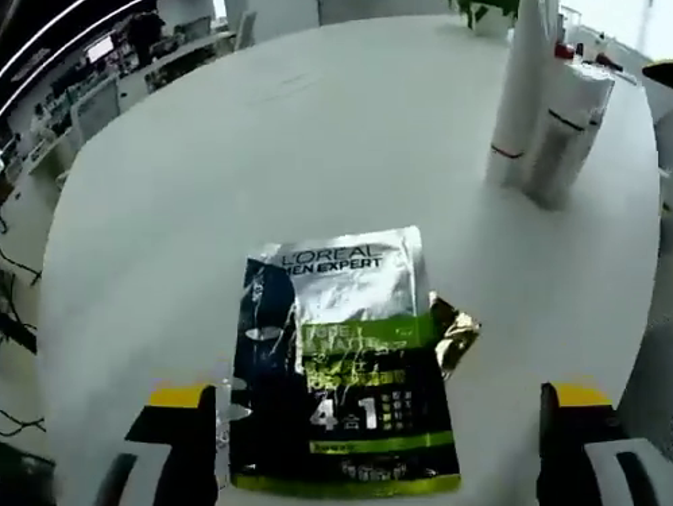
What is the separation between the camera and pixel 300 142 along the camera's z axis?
0.290m

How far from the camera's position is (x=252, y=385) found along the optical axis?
5.85 inches

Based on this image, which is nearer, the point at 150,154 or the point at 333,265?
the point at 333,265

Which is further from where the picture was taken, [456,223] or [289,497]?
[456,223]

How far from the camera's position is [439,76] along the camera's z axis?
385 millimetres

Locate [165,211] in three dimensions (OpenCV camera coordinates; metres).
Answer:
(-0.183, -0.044, 0.263)

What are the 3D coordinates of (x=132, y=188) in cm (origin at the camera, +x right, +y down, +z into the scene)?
(-28.5, -8.9, 31.4)

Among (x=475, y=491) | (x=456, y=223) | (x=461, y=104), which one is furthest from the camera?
(x=461, y=104)

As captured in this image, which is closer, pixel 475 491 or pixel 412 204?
pixel 475 491

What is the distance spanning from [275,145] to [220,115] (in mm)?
182

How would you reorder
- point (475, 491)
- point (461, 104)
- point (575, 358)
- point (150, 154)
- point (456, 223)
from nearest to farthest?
1. point (475, 491)
2. point (575, 358)
3. point (456, 223)
4. point (461, 104)
5. point (150, 154)

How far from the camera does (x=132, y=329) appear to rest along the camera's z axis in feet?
0.607

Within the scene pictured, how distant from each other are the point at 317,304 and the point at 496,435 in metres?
0.130

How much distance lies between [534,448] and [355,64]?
1.929 ft

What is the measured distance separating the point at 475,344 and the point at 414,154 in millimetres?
181

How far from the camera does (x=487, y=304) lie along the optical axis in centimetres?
15.5

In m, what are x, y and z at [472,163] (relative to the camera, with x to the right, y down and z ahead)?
(0.124, -0.084, 0.234)

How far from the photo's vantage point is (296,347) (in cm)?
15.9

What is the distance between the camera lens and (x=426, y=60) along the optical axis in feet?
1.475

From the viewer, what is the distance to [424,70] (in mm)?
403

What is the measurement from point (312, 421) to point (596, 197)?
0.310 metres

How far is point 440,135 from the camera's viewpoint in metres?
0.267

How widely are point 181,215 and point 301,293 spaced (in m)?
0.163
